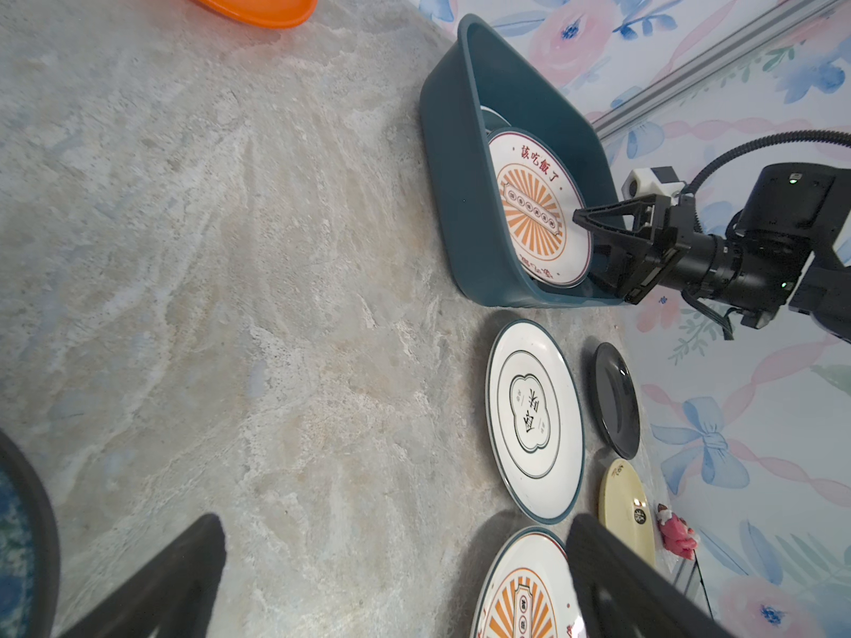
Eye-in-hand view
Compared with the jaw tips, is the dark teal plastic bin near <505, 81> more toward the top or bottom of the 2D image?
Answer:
top
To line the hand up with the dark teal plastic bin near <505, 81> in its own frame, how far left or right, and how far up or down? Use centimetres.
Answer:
right 11.4 centimetres / up 13.4 centimetres
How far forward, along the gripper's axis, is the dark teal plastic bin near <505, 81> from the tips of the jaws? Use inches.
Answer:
15.5 inches
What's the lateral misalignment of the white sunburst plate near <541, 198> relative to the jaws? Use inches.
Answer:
right 6.5 inches
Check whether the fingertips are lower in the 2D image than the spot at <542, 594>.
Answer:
no
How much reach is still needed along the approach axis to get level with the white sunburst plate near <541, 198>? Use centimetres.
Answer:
37.1 centimetres
